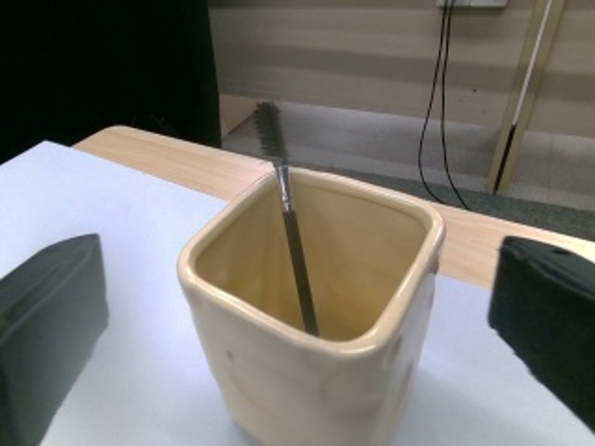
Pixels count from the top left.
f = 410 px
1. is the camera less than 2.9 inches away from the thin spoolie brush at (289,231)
nope
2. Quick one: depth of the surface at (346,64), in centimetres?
~135.7 centimetres
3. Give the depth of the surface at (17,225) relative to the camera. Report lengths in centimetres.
~35.1 centimetres
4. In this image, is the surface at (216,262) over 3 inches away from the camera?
yep
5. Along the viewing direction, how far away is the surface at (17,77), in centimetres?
~94.1 centimetres
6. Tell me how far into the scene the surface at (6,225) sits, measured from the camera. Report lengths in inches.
~13.9 inches
